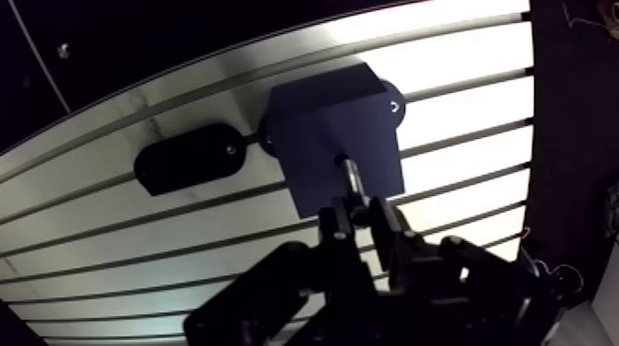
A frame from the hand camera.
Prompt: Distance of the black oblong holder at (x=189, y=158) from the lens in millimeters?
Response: around 282 mm

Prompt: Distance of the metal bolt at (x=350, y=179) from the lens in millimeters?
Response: around 191 mm

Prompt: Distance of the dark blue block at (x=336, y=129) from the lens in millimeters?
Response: around 207 mm

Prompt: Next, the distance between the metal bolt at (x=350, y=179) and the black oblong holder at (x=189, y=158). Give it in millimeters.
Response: around 149 mm

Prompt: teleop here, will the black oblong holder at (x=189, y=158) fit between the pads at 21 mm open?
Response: no

